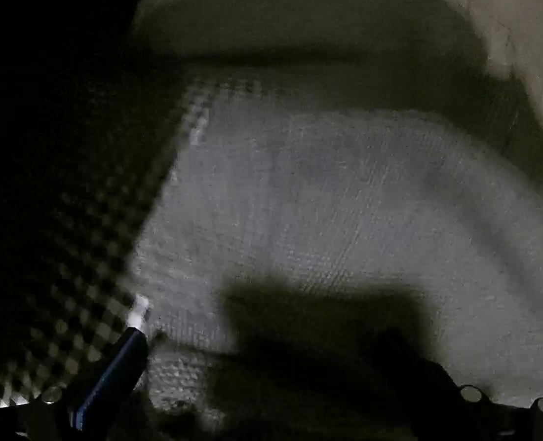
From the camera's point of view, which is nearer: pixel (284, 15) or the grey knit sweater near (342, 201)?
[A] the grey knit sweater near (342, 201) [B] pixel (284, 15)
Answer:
A
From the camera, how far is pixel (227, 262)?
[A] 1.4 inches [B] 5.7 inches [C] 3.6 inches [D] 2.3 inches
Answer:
B
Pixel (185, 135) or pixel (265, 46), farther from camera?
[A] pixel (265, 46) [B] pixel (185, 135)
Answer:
A
